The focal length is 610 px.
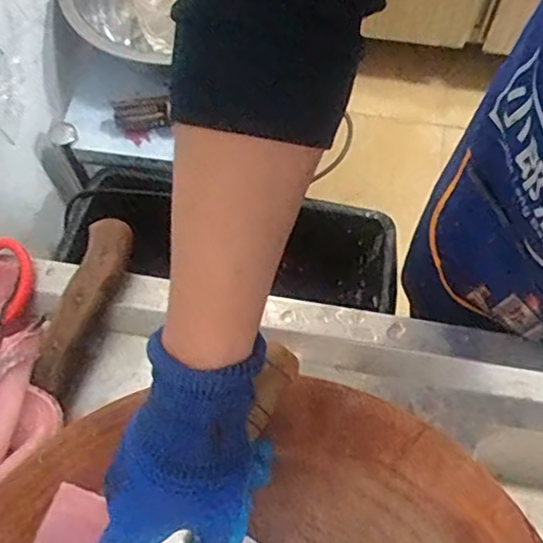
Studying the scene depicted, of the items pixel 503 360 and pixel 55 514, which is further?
pixel 503 360

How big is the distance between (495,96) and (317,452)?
0.872 feet

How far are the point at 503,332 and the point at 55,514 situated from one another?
0.369m

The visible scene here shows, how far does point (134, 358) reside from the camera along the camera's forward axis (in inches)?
20.54

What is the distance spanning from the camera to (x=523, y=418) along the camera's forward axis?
0.492m

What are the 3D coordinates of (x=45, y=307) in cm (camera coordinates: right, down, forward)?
(-19.9, 3.2, 54.7)

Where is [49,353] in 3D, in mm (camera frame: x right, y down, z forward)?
(-175, 65, 489)

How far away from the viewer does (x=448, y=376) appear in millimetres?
499

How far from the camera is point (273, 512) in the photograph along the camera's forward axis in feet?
1.272

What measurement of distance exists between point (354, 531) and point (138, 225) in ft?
1.931

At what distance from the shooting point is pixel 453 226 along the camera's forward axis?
51.0 centimetres

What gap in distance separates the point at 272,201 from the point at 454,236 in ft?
0.865

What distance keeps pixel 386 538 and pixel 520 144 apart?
0.859 ft

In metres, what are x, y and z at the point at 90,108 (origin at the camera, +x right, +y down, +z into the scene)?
(-0.266, -0.241, 0.912)

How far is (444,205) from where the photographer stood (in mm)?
518

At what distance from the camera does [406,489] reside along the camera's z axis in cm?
39.4

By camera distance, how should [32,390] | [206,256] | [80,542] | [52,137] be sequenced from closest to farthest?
[206,256]
[80,542]
[32,390]
[52,137]

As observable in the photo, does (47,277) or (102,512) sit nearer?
(102,512)

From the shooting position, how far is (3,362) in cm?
47.1

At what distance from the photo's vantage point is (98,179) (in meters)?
0.889

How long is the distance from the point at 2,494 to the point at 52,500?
34mm

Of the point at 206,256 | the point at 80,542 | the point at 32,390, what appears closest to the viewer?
the point at 206,256
